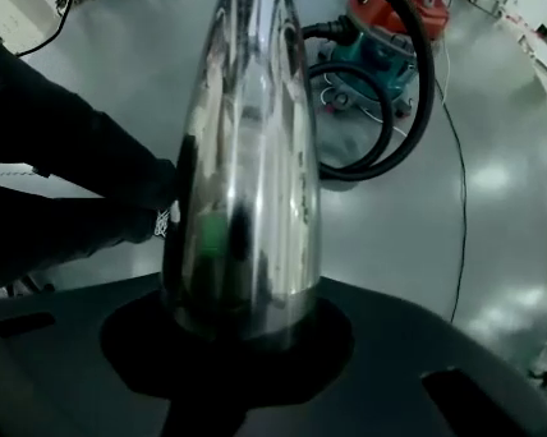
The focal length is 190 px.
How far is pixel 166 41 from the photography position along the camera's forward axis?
2.186 feet

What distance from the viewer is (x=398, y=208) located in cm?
70.3

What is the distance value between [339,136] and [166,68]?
2.878 ft

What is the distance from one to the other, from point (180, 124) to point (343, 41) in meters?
0.67

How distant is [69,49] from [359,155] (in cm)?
225.5

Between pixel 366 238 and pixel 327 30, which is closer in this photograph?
pixel 327 30

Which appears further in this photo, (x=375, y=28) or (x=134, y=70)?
(x=134, y=70)

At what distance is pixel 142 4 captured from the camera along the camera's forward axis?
2.185 ft

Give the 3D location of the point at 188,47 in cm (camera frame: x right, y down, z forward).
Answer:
(-40.7, -86.1, 67.2)

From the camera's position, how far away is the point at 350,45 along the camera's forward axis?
440 mm

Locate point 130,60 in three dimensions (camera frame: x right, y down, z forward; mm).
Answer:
(-776, -854, 648)

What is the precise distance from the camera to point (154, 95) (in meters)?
0.65

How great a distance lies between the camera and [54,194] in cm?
60.0

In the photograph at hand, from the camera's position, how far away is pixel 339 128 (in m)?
0.70

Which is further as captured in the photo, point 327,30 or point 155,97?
point 155,97

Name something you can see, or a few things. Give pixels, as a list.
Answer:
- wand [244,169]

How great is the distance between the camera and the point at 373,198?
2.289 ft

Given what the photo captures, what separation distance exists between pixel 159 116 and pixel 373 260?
40.12 inches
